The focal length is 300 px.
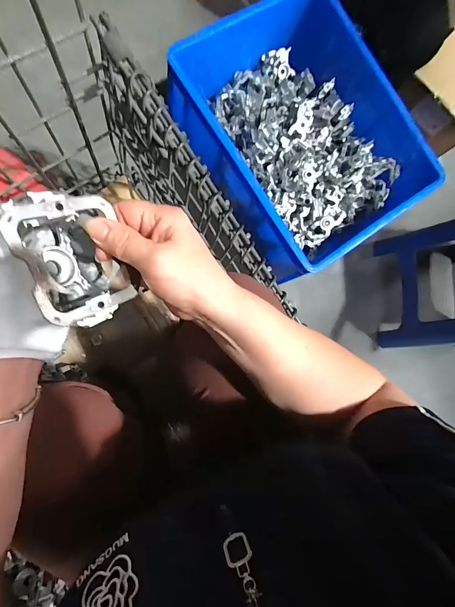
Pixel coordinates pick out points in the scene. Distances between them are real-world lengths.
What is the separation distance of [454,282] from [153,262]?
3.708ft

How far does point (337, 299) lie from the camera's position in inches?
37.46

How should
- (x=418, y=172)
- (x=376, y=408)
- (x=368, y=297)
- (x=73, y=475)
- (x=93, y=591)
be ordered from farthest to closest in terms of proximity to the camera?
(x=368, y=297), (x=418, y=172), (x=73, y=475), (x=376, y=408), (x=93, y=591)

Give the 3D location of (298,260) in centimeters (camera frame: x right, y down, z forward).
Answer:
(14.5, -8.6, 63.4)

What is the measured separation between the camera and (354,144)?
2.507ft

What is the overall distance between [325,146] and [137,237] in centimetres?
74.7

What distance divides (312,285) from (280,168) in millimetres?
422

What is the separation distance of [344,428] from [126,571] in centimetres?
19.5

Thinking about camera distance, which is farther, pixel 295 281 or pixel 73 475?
pixel 295 281

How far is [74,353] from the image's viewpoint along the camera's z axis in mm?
648

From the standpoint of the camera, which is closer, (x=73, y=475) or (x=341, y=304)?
(x=73, y=475)

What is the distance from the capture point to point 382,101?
0.760m

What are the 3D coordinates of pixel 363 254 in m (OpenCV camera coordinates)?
(0.409, -0.143, 0.936)

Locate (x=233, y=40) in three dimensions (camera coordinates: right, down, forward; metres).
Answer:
(0.011, -0.575, 0.694)

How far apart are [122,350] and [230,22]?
0.714 metres

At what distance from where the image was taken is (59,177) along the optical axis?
80.7 centimetres

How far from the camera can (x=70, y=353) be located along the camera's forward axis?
0.643m

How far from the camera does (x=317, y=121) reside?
2.490ft

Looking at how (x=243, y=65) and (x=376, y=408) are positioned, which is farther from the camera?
(x=243, y=65)

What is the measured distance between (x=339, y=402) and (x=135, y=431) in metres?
0.489

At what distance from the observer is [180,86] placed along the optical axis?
25.10 inches

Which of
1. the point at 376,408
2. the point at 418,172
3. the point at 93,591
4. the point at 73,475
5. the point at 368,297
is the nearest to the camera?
the point at 93,591

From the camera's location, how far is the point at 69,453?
0.292 m
